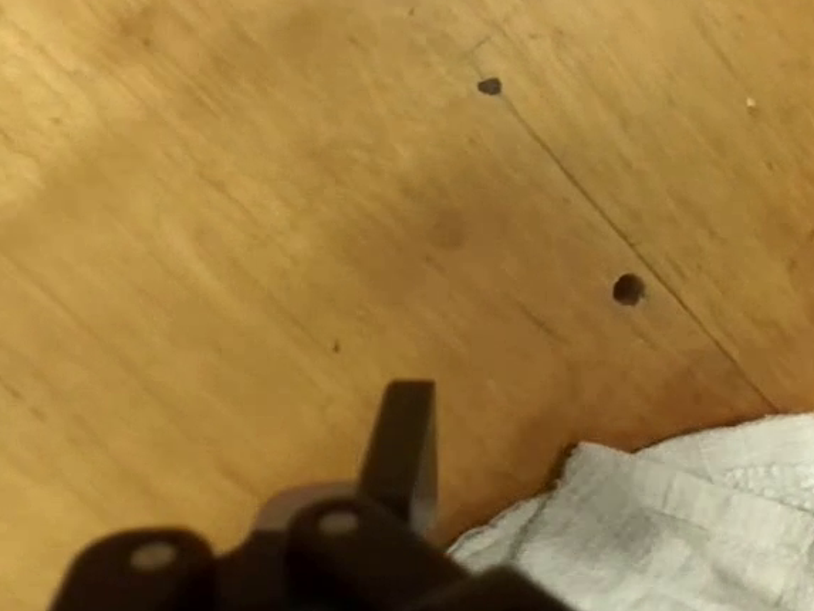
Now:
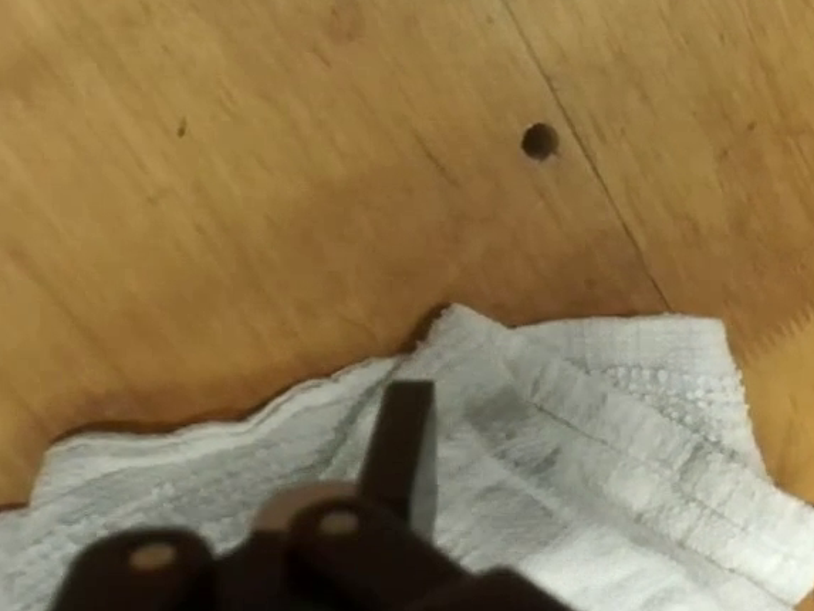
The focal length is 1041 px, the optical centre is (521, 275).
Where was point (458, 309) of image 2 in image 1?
[584, 446]
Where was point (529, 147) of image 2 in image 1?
[620, 296]
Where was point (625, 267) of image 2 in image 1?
[725, 378]
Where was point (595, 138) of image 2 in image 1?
[676, 275]
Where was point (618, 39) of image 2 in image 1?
[679, 190]
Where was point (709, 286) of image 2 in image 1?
[805, 378]
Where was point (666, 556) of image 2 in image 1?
out of view
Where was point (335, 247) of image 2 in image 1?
[475, 414]
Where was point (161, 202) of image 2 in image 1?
[331, 407]
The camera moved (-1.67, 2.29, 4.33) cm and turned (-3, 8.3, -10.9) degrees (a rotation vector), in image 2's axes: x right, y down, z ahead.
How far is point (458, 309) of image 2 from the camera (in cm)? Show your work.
Match in image 1: (584, 446)
Lens distortion: small
Without the rotation = (584, 446) rotated by (3, -8.3, 10.9) degrees = (406, 386)
Parallax in y = 386 − 309 = 77 px
Pixels from centre = 386 − 275 = 111 px
Depth = (focal length × move down − pixels from centre × move ahead) / parallax = (1041 × 2.29 − 111 × 4.33) / 77 = (2383.89 − 480.63) / 77 = 1903.26 / 77 = 24.7 cm
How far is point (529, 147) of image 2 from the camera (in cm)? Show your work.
Match in image 1: (620, 296)
Lens distortion: small
Without the rotation = (620, 296) rotated by (3, -8.3, 10.9) degrees = (469, 246)
Parallax in y = 246 − 147 = 99 px
Pixels from centre = 246 − 275 = -29 px
Depth = (focal length × move down − pixels from centre × move ahead) / parallax = (1041 × 2.29 − (-29) × 4.33) / 99 = (2383.89 − (-125.57)) / 99 = 2509.46 / 99 = 25.3 cm
